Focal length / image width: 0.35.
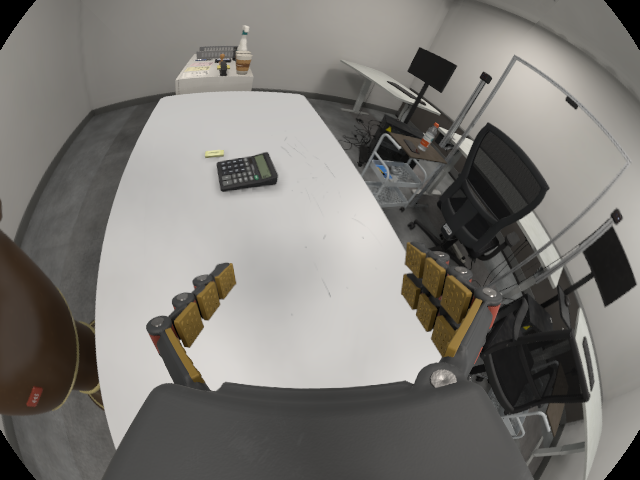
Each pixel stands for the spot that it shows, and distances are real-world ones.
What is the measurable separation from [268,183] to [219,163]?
6.26 inches

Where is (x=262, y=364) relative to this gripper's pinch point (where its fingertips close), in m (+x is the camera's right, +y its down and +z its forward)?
(-0.097, 0.188, 0.167)

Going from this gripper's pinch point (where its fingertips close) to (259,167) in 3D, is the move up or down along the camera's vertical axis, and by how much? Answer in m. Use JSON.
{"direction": "up", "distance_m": 0.221}

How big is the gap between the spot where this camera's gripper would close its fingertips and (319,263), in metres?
0.32

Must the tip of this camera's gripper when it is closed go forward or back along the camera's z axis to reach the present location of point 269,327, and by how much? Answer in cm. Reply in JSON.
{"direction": "forward", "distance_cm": 20.8}

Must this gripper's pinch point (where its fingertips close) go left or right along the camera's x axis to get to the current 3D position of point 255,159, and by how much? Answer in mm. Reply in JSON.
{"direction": "left", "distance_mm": 181}

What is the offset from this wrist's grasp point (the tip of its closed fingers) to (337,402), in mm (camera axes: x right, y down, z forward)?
(5, 14, -124)

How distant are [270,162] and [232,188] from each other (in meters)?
0.13

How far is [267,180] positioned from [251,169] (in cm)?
6.4

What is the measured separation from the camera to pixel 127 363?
0.25m

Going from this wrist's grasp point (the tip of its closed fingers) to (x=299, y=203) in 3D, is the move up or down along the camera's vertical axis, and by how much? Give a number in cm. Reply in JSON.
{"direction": "up", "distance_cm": 11.7}

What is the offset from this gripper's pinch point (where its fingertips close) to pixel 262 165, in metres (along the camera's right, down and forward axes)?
(-0.156, -0.228, 0.409)

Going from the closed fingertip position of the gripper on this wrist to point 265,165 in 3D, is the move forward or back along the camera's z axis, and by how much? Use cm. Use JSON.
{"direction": "forward", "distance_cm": 40.9}

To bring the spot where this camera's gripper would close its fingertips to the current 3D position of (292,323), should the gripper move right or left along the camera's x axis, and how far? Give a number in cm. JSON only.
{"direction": "left", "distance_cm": 5.0}

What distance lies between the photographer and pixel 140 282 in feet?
1.10

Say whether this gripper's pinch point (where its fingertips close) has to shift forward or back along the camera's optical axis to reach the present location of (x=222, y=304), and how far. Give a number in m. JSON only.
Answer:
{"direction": "forward", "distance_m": 0.205}

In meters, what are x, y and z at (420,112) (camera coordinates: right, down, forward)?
(1.646, -2.089, 3.006)

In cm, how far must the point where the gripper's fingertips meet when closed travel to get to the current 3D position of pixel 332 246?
35.1

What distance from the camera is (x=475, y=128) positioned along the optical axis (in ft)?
7.45

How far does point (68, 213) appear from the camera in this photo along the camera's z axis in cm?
93.0
